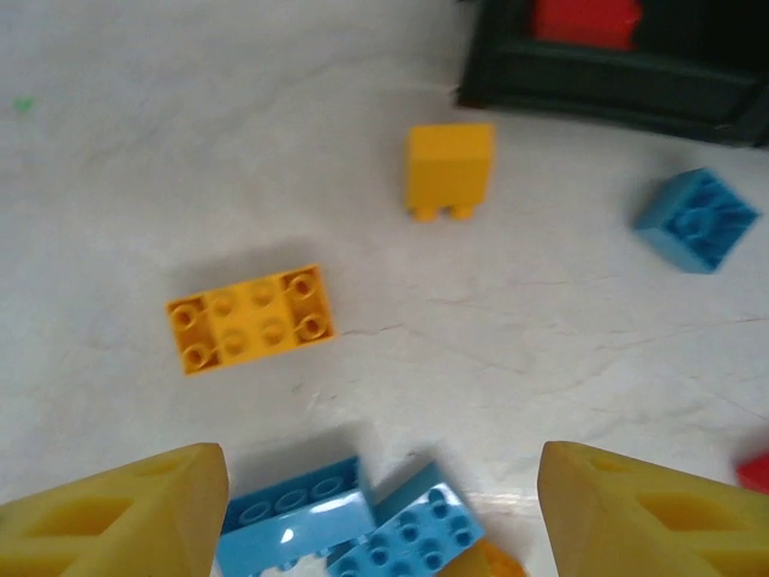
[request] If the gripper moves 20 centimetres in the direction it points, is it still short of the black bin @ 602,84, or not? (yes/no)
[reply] No
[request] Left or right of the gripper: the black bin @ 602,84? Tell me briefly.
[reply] I'm going with right.
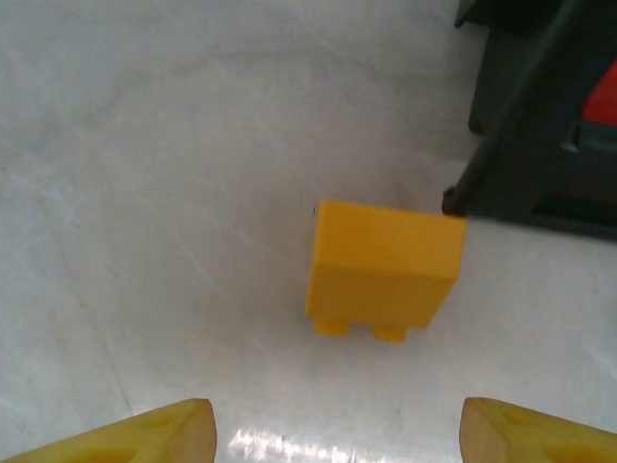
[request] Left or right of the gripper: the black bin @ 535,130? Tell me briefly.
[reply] I'm going with right.
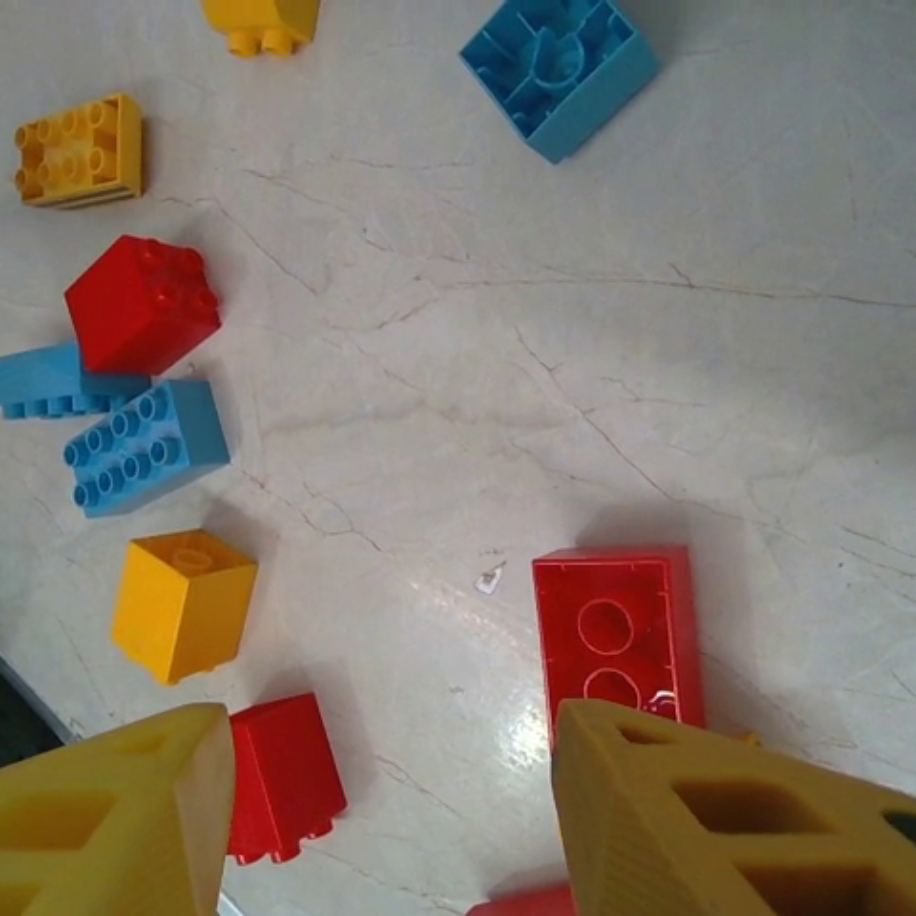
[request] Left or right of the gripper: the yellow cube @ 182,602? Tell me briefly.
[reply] I'm going with left.
